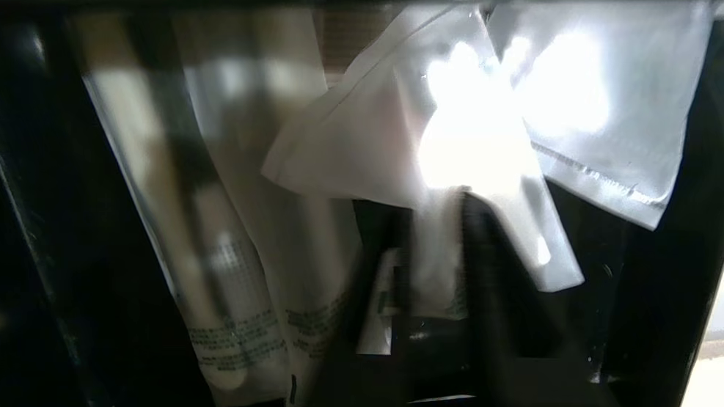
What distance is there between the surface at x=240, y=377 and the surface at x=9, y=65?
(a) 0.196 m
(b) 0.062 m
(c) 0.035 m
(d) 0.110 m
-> d
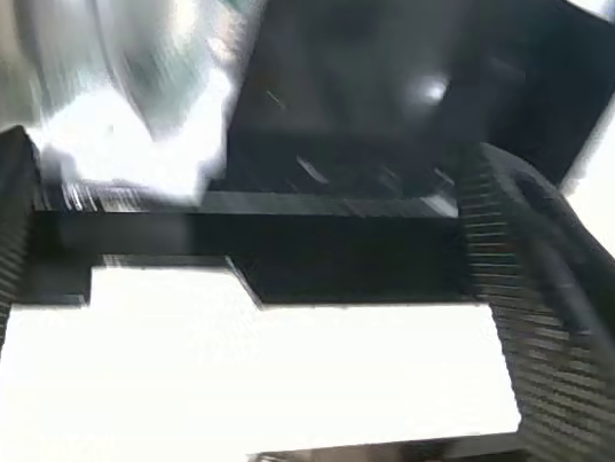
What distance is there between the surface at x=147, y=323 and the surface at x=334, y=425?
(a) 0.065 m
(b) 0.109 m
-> b
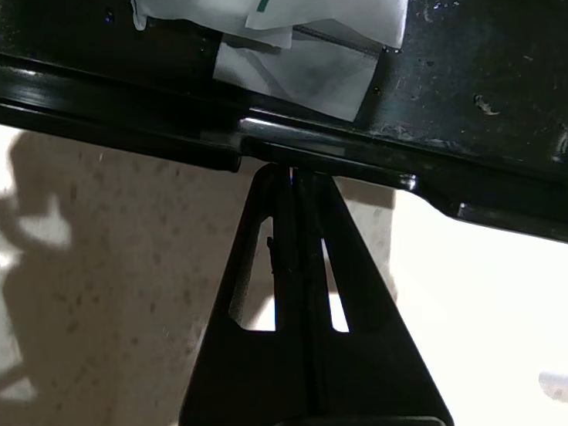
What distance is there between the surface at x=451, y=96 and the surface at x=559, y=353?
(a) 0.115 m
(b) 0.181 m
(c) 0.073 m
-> a
